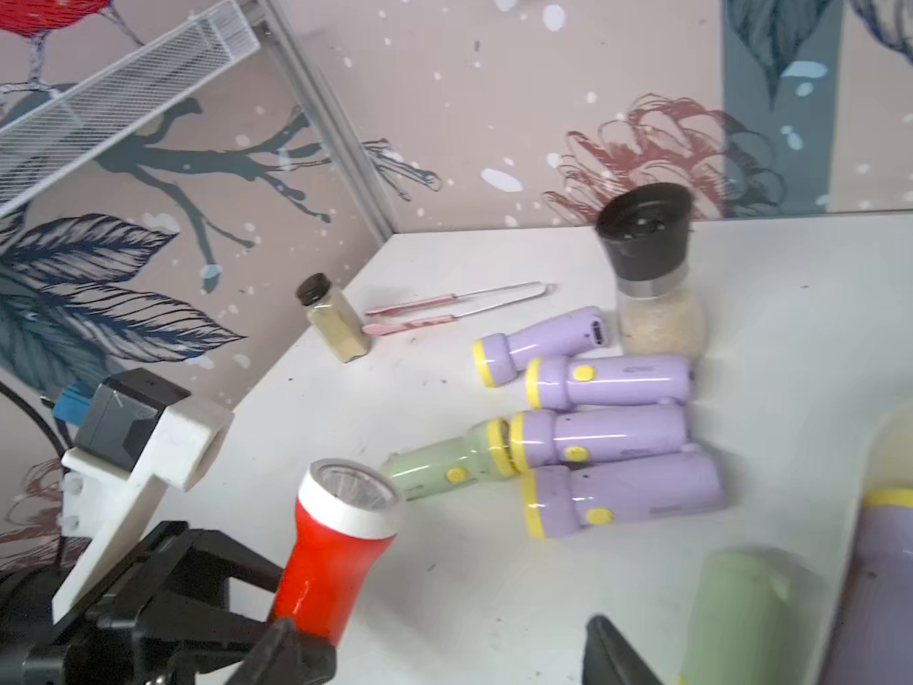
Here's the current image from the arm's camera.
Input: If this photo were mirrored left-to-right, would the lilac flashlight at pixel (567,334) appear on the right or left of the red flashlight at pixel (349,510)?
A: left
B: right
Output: A
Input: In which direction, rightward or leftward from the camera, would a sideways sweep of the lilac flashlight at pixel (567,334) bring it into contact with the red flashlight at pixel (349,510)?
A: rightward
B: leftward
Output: B
